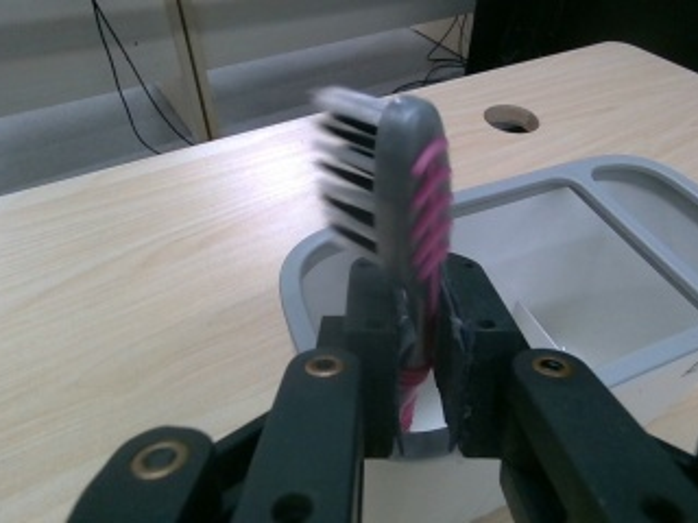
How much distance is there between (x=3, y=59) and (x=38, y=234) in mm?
1103

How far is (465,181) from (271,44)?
128.6cm

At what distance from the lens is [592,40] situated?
1224 millimetres

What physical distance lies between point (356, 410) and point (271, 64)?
199.2 cm

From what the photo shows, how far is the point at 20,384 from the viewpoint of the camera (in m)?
0.235

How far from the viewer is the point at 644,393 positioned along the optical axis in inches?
5.24

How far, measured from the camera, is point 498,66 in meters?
1.482

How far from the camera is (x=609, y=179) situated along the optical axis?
0.175 metres

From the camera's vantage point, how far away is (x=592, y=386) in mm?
65

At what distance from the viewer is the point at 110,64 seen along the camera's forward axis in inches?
48.60

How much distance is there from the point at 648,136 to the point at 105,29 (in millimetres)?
1245

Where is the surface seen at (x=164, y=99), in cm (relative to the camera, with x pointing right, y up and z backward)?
(-57.2, 50.6, -149.0)

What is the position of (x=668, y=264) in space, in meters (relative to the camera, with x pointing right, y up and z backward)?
(0.098, -0.001, -0.141)

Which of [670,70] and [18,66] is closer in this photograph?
[670,70]

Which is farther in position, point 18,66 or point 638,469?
point 18,66

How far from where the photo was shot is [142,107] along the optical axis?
1.534 meters

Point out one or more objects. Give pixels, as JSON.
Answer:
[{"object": "grey toothbrush", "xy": [406, 186]}]

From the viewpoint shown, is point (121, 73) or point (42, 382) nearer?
point (42, 382)
